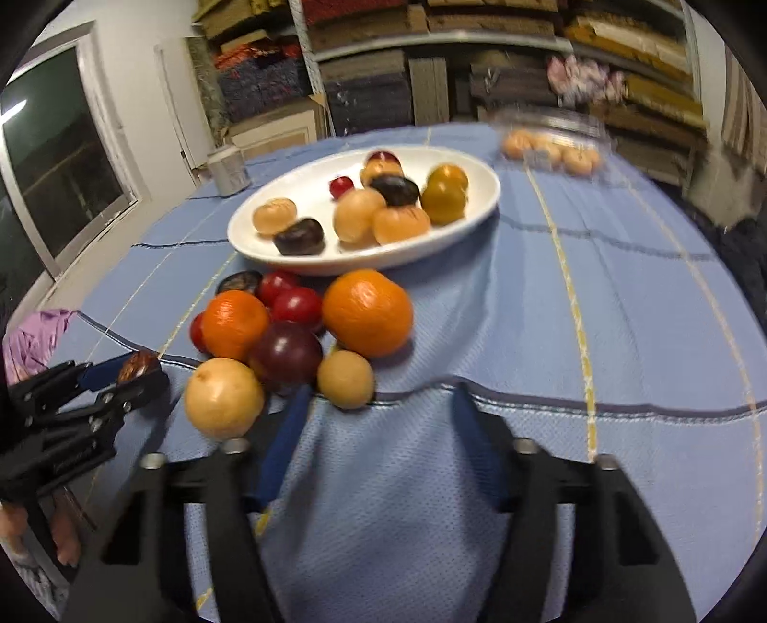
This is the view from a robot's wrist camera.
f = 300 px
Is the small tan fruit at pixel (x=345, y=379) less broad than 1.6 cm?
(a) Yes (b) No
(b) No
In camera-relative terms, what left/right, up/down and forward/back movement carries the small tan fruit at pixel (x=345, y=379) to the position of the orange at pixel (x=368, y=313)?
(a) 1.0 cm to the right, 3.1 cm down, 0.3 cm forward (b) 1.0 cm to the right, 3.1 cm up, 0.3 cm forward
(b) 1.0 cm to the right, 3.1 cm up, 0.3 cm forward
